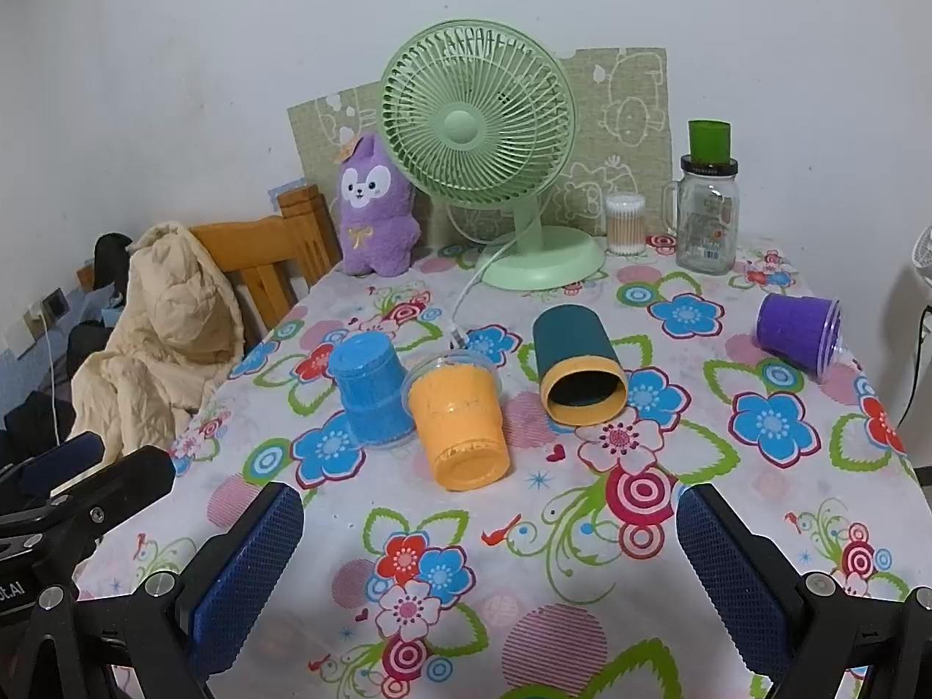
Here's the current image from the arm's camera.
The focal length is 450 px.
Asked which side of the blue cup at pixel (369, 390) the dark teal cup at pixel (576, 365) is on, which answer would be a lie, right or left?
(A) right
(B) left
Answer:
(B)
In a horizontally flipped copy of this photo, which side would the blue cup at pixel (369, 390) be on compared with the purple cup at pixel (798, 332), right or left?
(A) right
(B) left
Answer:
(A)
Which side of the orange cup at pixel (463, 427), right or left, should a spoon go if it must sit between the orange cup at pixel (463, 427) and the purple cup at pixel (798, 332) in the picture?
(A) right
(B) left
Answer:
(A)
